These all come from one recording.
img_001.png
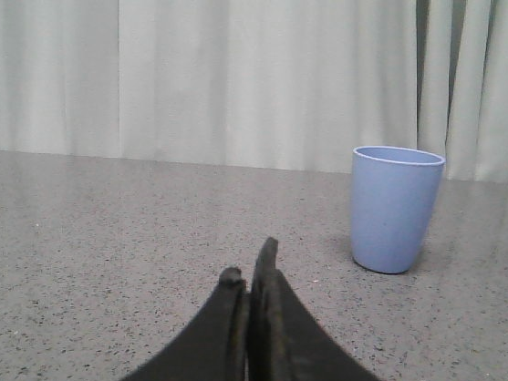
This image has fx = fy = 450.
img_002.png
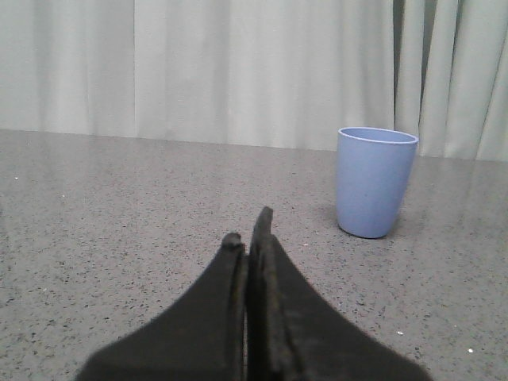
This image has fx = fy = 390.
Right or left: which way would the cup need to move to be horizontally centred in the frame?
left

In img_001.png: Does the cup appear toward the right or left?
right

